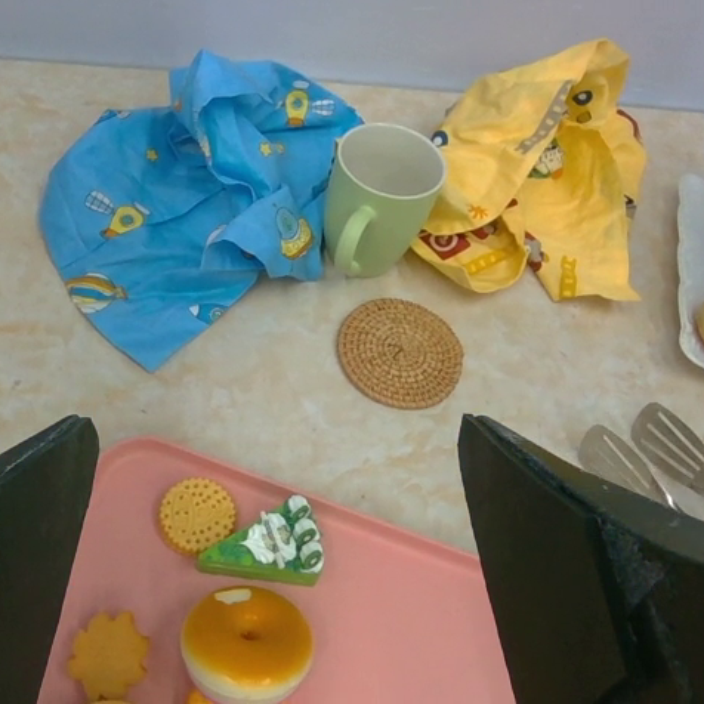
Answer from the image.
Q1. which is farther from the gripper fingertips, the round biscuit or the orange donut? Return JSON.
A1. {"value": "round biscuit"}

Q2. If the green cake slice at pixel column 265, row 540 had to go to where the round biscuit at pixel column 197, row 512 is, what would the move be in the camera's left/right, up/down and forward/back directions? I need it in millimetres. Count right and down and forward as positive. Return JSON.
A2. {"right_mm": -42, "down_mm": -8, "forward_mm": 31}

